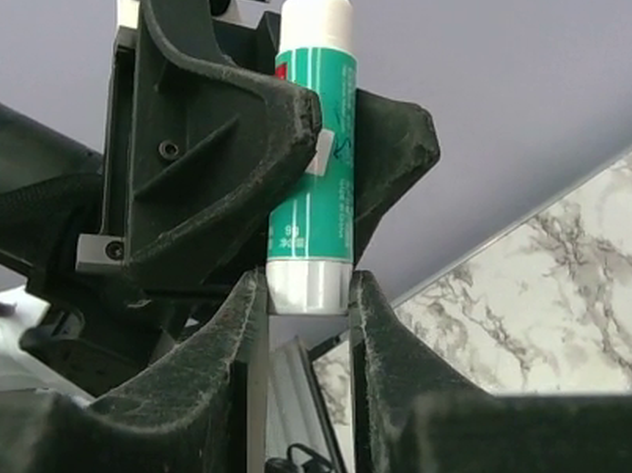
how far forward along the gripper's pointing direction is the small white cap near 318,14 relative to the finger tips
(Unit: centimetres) About 4.4 cm
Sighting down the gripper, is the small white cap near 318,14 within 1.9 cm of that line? No
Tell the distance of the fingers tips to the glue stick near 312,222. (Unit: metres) About 0.023 m
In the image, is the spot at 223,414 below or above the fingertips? Below
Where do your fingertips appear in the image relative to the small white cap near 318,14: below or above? Below
